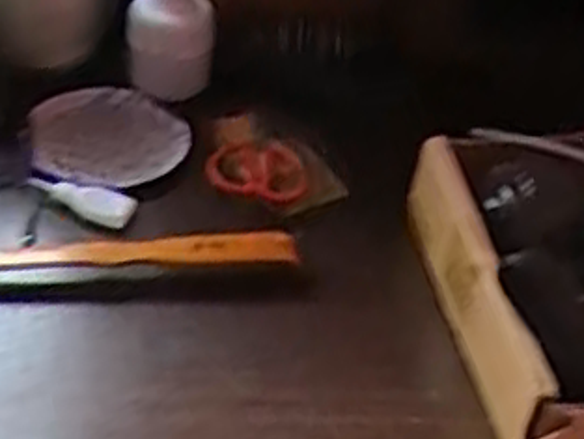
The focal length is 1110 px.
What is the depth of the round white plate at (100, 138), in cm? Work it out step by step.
Edges: (28, 128), (191, 146)
Actual size ≈ 14.1 cm
Size in pixels = √((191 − 28)² + (146 − 128)²) = 164 px
Distance from the camera = focal length × actual size ÷ size in pixels = 1110 × 14.1 ÷ 164 = 95.4 cm
